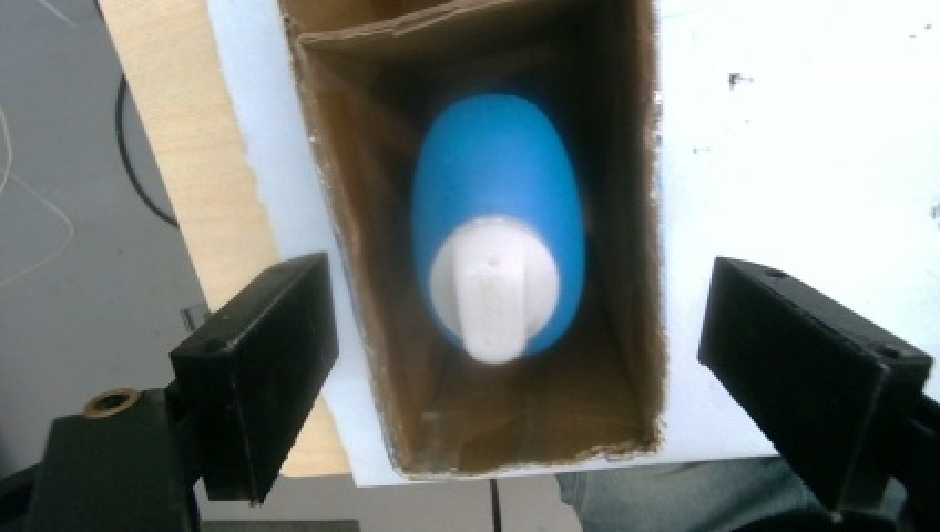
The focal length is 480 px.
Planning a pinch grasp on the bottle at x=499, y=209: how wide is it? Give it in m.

0.050 meters

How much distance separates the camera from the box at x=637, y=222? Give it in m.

0.152 meters

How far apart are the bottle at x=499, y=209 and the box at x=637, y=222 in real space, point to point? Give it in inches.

2.0 inches

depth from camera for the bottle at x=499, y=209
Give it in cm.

12.8 centimeters

